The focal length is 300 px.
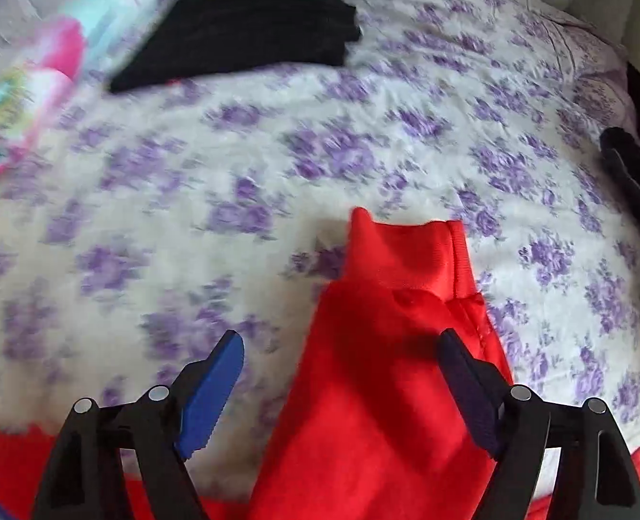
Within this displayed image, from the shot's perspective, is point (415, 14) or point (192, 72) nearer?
point (192, 72)

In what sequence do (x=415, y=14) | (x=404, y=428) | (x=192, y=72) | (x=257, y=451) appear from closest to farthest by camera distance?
1. (x=404, y=428)
2. (x=257, y=451)
3. (x=192, y=72)
4. (x=415, y=14)

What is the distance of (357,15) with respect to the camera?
30.8 cm

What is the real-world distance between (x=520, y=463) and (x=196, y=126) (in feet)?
0.946

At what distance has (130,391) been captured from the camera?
138 mm

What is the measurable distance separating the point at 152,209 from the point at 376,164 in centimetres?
17.2

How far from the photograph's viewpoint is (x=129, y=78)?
0.814 feet

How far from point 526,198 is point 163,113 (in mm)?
357

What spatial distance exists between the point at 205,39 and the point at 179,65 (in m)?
0.049

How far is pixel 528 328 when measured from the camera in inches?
6.71

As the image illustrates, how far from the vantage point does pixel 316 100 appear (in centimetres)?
24.6

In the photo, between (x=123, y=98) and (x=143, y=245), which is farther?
(x=123, y=98)

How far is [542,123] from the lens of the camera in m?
0.295

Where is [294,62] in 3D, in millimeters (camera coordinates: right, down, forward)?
(-32, -216, 270)

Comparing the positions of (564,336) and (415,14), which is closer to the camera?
(564,336)

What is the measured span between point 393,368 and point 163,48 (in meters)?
0.411

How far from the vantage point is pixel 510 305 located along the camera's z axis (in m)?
0.177

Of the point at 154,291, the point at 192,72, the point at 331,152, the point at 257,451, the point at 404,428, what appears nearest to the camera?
the point at 404,428

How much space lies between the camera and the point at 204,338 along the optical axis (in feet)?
0.512

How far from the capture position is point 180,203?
0.191 meters

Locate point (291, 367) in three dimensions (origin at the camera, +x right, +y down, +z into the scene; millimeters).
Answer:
(-16, 58, 153)

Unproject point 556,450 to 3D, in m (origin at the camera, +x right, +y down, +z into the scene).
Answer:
(0.170, 0.143, 0.128)

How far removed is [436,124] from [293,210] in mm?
174
